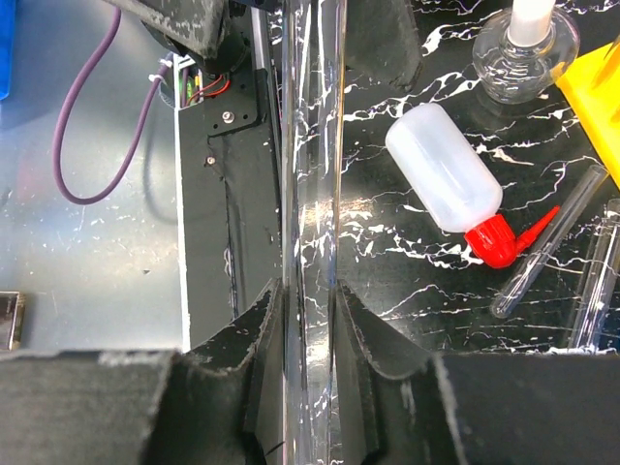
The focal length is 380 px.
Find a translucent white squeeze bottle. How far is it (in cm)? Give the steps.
Pixel: (447, 173)
Edges: (392, 125), (530, 244)
Size in the image = sqrt((530 - 392)^2 + (244 - 125)^2) = 182 px
True size: about 15.0 cm
Depth = focal length * true size / size in the image = 380 * 15.0 / 182 = 31.3 cm
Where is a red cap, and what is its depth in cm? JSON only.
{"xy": [494, 242], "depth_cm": 29.8}
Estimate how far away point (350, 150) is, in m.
0.40
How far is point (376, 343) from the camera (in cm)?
8.3
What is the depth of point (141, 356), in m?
0.04
